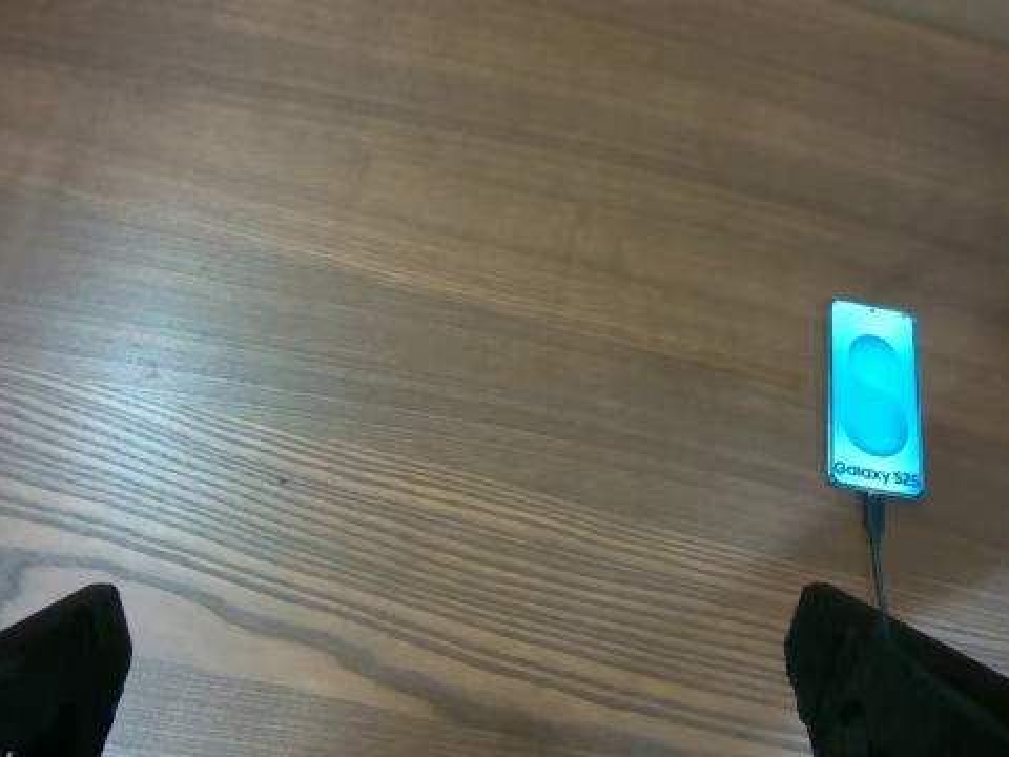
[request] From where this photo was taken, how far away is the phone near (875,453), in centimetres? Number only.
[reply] 48.9
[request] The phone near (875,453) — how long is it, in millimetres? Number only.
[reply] 145
